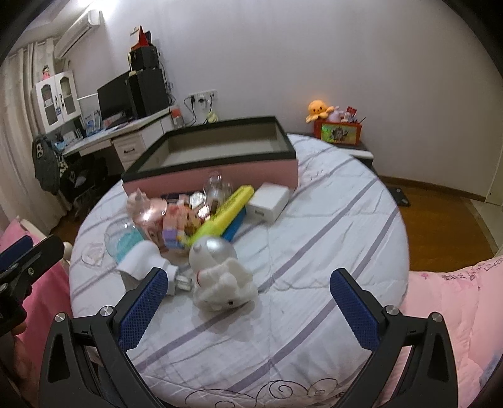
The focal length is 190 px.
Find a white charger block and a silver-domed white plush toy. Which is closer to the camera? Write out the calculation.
White charger block: pixel (272, 201), depth: about 23.3 cm
Silver-domed white plush toy: pixel (220, 279), depth: about 13.6 cm
Compare the depths: 13.6 < 23.3
Closer to the camera: silver-domed white plush toy
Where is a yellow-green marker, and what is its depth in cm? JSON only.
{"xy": [225, 213], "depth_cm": 21.4}
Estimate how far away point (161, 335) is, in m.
0.135
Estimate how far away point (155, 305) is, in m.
0.087
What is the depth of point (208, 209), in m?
0.235
